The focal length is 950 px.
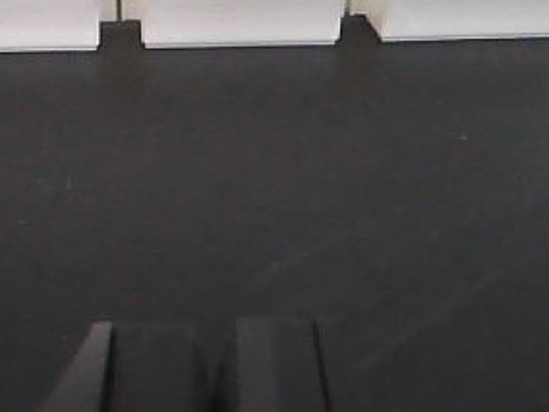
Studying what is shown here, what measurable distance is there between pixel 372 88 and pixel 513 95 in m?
0.083

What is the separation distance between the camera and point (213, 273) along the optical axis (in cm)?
41.1

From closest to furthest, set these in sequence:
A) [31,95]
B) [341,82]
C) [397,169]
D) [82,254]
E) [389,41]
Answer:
[82,254]
[397,169]
[31,95]
[341,82]
[389,41]

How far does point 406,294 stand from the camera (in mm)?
408

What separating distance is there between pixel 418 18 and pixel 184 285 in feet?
1.021

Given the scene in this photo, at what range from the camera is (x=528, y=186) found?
48.9 cm

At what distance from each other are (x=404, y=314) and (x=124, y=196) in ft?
0.485

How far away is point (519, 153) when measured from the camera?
1.704 feet

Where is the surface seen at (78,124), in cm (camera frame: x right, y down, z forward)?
(-10.8, -4.5, 51.8)

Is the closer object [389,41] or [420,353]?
[420,353]

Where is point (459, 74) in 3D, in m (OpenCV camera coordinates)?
(0.115, -0.083, 0.604)

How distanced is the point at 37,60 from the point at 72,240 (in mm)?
203

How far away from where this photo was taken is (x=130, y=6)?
637mm

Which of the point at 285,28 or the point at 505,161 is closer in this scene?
the point at 505,161

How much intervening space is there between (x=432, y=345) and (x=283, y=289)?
65mm

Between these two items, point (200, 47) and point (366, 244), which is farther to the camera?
point (200, 47)

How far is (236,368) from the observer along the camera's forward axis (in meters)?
0.100

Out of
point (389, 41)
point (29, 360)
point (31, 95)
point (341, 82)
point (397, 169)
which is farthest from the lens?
point (389, 41)

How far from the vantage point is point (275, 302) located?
1.301 feet

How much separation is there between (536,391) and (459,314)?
4.8cm

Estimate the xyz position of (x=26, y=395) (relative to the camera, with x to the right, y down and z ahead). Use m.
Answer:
(-0.089, 0.068, 0.342)

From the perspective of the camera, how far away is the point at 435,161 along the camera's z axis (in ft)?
1.658

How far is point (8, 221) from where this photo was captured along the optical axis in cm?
43.4
